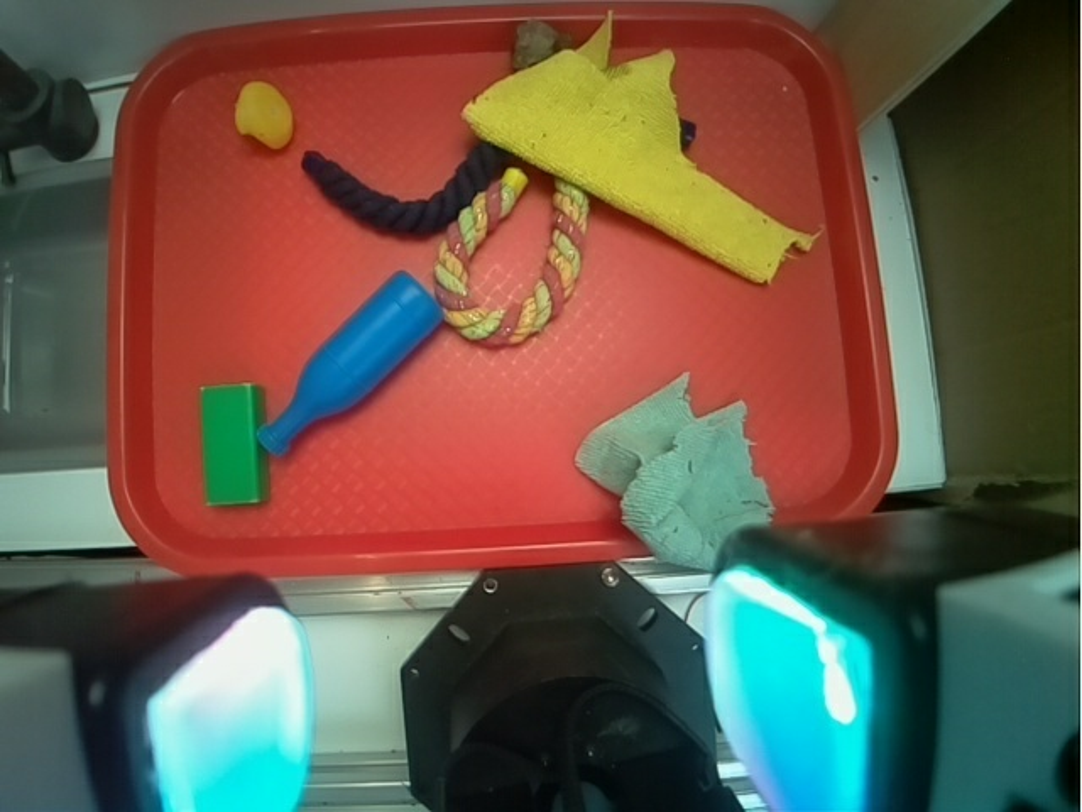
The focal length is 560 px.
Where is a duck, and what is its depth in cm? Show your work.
Position in the image: (262, 115)
Edges: (264, 82), (264, 146)
Apparent span = 146 - 82 = 64 px
Real span ≈ 3.3 cm
Distance = focal length · real span / apparent span = 560 · 3.3 / 64 = 28.9 cm
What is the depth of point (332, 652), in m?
0.293
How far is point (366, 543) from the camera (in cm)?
28.3
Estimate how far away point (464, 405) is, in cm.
29.4
